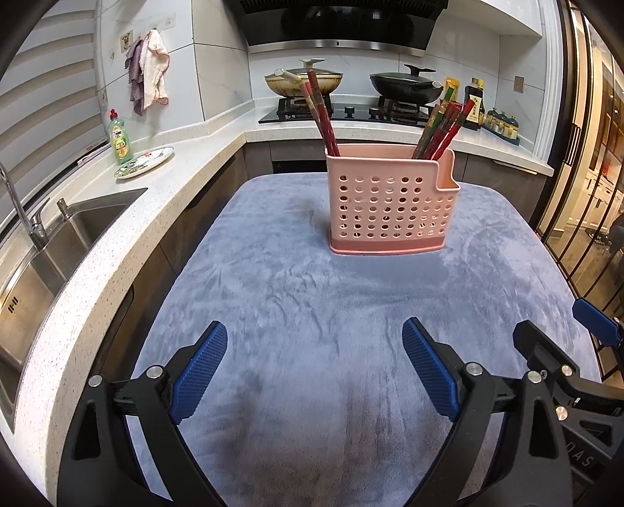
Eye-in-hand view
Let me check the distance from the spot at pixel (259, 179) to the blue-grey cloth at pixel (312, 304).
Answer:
I get 0.390 m.
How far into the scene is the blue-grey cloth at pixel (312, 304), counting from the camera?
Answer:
Close to 0.289 m.
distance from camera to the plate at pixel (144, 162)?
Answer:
The camera is 0.556 m from the plate at pixel (144, 162).
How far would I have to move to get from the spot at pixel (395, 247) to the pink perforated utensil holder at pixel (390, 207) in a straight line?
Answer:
About 0.072 m apart.
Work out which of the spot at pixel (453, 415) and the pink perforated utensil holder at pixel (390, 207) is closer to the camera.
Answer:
The nearer one is the spot at pixel (453, 415).
